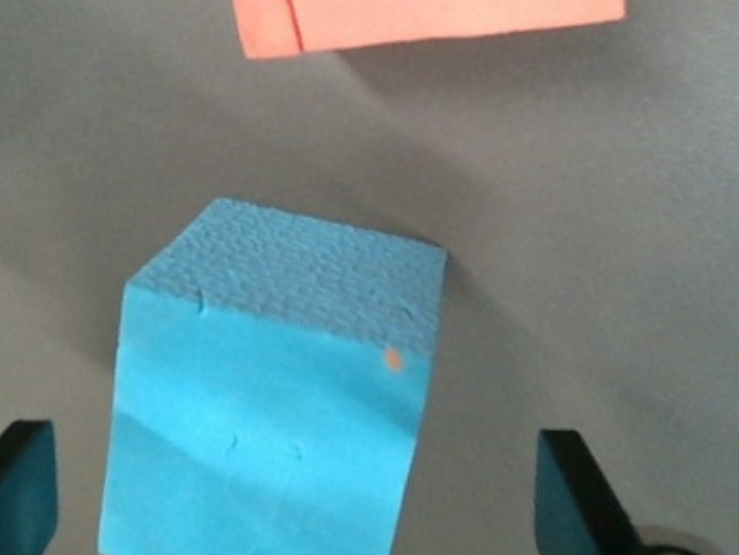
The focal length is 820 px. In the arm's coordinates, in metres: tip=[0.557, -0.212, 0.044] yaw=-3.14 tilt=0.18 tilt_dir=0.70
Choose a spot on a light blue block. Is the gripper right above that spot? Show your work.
Light blue block: at (267, 439)
Spot straight below the gripper: (297, 470)
Offset right in the picture ~ -0.003 m
Offset up in the picture ~ 0.013 m
Picture right, in the arm's axes = (cos(yaw), sin(yaw)) = (cos(-3.14), sin(-3.14)) = (-1.000, -0.002)
Picture up, in the arm's axes = (-sin(yaw), cos(yaw)) = (0.002, -1.000)
Move = offset right * picture right + offset up * picture up = -0.003 * (-1.000, -0.002) + 0.013 * (0.002, -1.000) = (0.003, -0.013) m
New position = tip + move = (0.557, -0.212) + (0.003, -0.013) = (0.560, -0.225) m
Length of the move = sqrt(0.003**2 + (-0.013)**2) = 0.013 m
Lined up (within 0.02 m)? 0.013 < 0.02, so yes
